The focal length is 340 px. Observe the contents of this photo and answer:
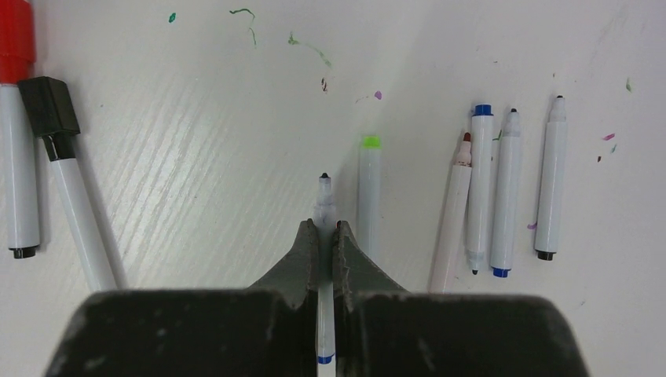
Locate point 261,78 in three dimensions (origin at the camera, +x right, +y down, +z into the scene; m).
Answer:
(-0.032, -0.051, 0.156)

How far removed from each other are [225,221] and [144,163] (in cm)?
4.4

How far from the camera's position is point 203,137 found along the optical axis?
0.15 m

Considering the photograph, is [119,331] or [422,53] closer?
[119,331]

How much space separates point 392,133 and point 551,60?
0.09 metres

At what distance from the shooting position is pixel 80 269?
0.15m

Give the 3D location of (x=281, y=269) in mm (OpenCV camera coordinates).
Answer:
(-13, 21, 92)

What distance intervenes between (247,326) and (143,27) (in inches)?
6.36

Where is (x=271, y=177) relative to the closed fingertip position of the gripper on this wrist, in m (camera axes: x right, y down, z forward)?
(-0.027, -0.022, 0.010)

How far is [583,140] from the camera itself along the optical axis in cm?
17.9

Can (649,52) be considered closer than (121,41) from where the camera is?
No

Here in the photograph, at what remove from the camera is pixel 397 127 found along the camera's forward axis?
0.544 feet

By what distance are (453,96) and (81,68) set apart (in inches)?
6.74

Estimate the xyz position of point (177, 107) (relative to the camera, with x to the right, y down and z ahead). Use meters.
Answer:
(-0.069, -0.037, 0.152)

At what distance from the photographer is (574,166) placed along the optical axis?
0.18 metres

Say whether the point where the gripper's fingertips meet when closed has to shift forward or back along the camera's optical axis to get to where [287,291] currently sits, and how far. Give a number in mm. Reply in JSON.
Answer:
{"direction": "back", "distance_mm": 74}

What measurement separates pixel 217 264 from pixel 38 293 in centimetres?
7.8

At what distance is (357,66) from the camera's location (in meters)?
0.16

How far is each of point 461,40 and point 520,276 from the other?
0.13 metres

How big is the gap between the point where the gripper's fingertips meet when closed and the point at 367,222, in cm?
2.5

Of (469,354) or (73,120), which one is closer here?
(469,354)

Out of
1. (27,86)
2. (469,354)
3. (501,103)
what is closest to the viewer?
(469,354)

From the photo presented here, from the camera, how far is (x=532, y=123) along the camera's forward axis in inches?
6.87

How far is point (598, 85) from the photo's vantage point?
0.18 meters

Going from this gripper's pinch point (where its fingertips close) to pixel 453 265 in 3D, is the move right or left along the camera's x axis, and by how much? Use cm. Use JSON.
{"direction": "right", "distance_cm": 6.2}

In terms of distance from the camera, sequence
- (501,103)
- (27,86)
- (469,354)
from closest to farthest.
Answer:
(469,354) → (27,86) → (501,103)

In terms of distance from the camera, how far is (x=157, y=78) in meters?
0.15
